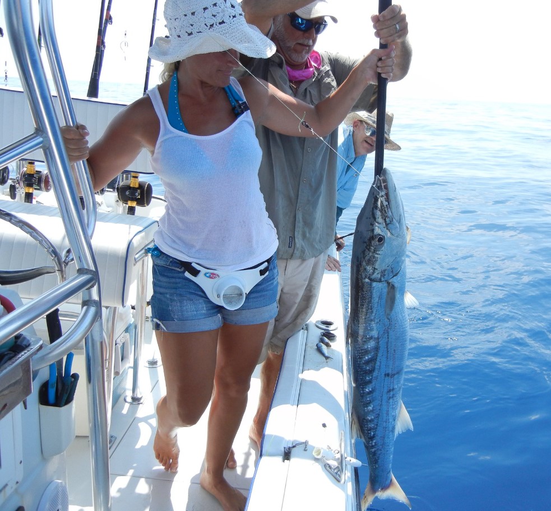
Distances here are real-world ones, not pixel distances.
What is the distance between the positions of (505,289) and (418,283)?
104cm

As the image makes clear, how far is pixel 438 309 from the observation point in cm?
583

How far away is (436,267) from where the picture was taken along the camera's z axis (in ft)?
22.6

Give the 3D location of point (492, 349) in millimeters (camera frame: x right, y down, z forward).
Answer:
(2149, 930, 5152)

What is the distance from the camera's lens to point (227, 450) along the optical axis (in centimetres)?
212

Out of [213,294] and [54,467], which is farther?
[213,294]

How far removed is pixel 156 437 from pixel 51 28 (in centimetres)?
168

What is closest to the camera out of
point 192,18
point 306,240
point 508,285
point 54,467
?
point 54,467

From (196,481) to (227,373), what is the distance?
2.03 feet

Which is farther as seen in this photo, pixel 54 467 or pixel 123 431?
pixel 123 431

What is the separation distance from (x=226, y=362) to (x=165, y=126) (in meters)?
0.92

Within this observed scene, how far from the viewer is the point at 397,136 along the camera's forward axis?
15930 millimetres

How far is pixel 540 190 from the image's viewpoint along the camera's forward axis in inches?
429

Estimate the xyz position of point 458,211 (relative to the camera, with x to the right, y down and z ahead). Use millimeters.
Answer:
(3214, -769, 9172)

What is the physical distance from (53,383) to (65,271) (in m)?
0.28

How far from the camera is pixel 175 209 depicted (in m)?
1.80

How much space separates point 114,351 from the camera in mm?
2424

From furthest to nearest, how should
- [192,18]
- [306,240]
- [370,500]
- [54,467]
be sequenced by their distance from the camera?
1. [306,240]
2. [370,500]
3. [192,18]
4. [54,467]

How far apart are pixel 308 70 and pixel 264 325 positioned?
1.11m

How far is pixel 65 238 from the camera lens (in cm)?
226

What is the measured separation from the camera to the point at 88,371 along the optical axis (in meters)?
1.24

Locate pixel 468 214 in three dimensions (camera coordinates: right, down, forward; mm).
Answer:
(3352, -709, 9039)
